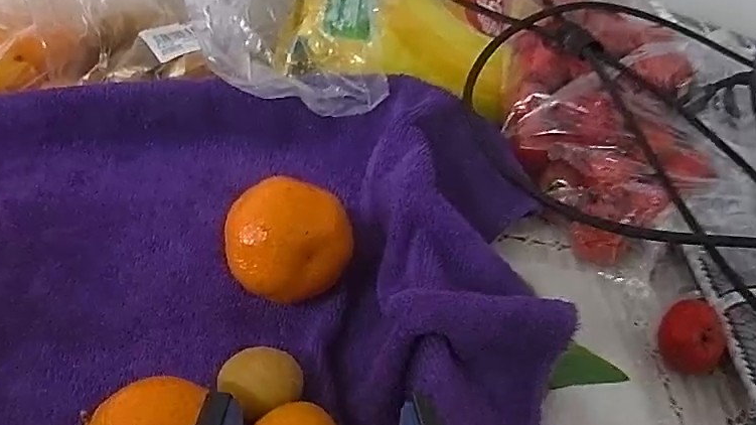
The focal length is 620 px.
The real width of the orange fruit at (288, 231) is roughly 0.044 m.
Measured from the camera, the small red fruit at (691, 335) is 0.188 m away.
